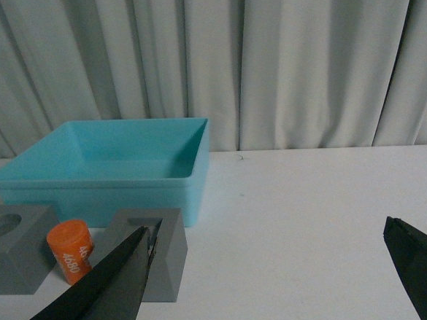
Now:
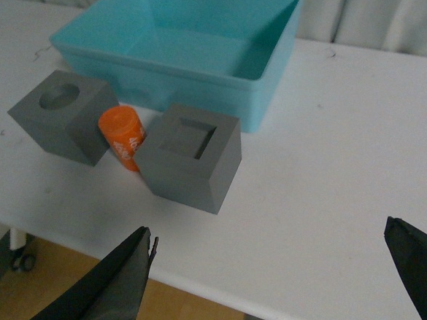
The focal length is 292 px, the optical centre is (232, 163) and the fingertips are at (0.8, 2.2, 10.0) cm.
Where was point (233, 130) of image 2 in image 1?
[177, 217]
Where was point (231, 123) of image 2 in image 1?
[175, 212]
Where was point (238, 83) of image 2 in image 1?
[173, 182]
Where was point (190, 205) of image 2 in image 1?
[149, 300]
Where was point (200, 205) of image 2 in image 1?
[158, 295]
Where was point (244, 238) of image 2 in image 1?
[207, 314]
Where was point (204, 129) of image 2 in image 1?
[151, 224]
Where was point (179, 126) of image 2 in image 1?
[127, 226]
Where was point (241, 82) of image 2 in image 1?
[175, 180]
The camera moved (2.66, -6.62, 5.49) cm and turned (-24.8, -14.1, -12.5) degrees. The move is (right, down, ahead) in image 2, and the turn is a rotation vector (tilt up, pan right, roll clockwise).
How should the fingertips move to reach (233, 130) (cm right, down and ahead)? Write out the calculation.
Match in image 1: (177, 217)
Lens distortion: small
Corrected for the turn = (177, 217) rotated by (24.8, 14.1, 12.5) degrees = (253, 84)
Parallax in y = 84 - 130 = -46 px
Pixels from centre = 84 - 163 = -79 px
Depth = (focal length · move down - pixels from centre · move ahead) / parallax = (292 · (-6.62) - (-79) · 5.49) / (-46) = (-1933.04 - (-433.71)) / (-46) = -1499.33 / (-46) = 32.6 cm
Right of the camera = (x - centre x) · depth / focal length = (233 - 232) · 32.6 / 292 = 0.1 cm
Down from the camera = (y - centre y) · depth / focal length = (130 - 163) · 32.6 / 292 = -3.7 cm
From the fingertips = (right, down, depth) - fingertips = (0.1, -3.7, 32.6) - (0.8, 2.2, 10.0) = (-0.7, -5.9, 22.6) cm
If I closed now, would that point be between the fingertips? no
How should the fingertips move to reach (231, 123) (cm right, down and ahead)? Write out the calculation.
Match in image 1: (175, 212)
Lens distortion: small
Corrected for the turn = (175, 212) rotated by (24.8, 14.1, 12.5) degrees = (252, 78)
Parallax in y = 78 - 123 = -45 px
Pixels from centre = 78 - 163 = -85 px
Depth = (focal length · move down - pixels from centre · move ahead) / parallax = (292 · (-6.62) - (-85) · 5.49) / (-45) = (-1933.04 - (-466.65)) / (-45) = -1466.39 / (-45) = 32.6 cm
Right of the camera = (x - centre x) · depth / focal length = (231 - 232) · 32.6 / 292 = -0.1 cm
Down from the camera = (y - centre y) · depth / focal length = (123 - 163) · 32.6 / 292 = -4.5 cm
From the fingertips = (right, down, depth) - fingertips = (-0.1, -4.5, 32.6) - (0.8, 2.2, 10.0) = (-0.9, -6.7, 22.6) cm
If I closed now, would that point be between the fingertips? no
